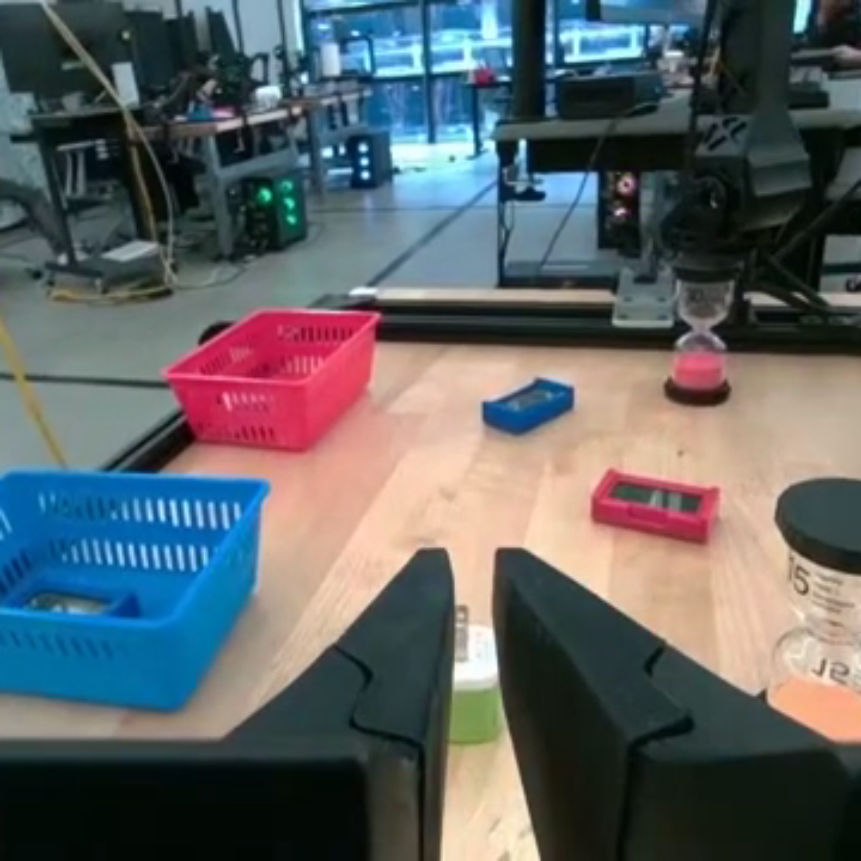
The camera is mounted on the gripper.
The blue block near (534, 405) closer than 70 cm to the fingertips?
Yep.

What's the straight-line gap from fingertip to the blue bin near (135, 539)? (Unit: centimeters) Just the number.
33.2

